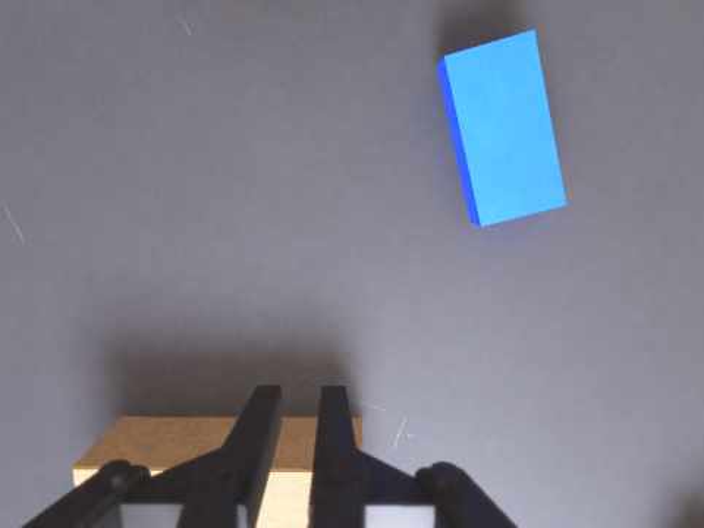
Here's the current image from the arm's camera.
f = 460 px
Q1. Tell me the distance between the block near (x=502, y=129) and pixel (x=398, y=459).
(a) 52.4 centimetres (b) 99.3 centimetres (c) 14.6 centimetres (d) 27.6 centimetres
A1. c

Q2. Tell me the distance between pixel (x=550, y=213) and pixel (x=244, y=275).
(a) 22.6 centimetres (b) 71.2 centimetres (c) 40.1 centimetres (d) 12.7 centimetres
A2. d

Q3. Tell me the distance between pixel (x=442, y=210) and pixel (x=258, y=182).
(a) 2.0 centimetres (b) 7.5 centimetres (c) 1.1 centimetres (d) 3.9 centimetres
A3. b

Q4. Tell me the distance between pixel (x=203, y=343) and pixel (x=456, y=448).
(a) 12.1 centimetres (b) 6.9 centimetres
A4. a

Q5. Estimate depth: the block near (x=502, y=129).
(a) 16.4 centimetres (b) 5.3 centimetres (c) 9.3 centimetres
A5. a

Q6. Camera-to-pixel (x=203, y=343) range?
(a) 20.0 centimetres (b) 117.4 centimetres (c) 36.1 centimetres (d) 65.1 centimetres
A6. a

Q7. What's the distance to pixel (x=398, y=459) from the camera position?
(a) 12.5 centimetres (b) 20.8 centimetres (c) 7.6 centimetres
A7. b

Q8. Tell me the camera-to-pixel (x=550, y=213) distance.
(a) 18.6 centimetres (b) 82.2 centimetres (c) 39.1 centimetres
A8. a

